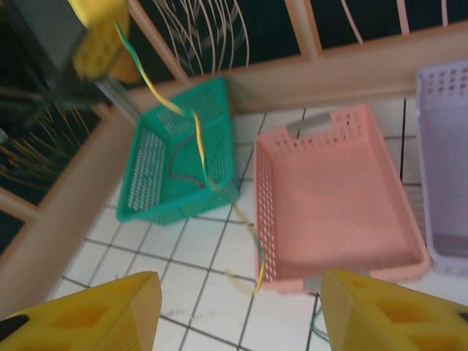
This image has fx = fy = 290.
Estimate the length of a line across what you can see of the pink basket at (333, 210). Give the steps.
Physical size ≈ 21.0 cm
Edges: (255, 207), (403, 190)
Size in the image = √((403 - 255)² + (207 - 190)²) = 149 px
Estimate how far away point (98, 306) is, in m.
0.07
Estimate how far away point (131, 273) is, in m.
0.61
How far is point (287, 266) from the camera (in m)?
0.47
